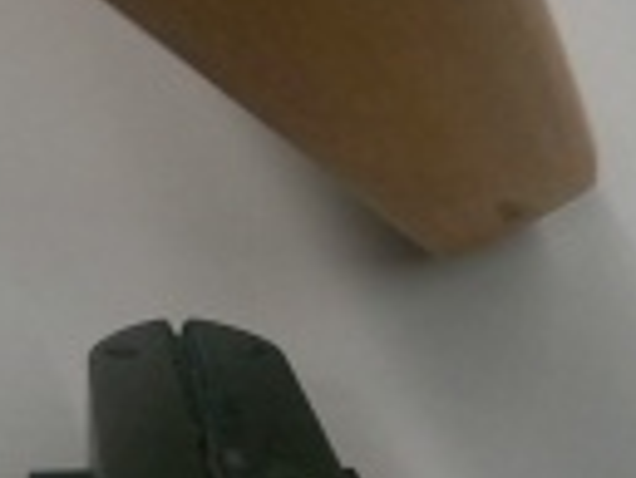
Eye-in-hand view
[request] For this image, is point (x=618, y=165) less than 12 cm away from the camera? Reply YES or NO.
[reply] NO
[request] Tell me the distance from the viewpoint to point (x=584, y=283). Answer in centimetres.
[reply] 14.8
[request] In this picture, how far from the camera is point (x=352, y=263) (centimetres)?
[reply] 14.7
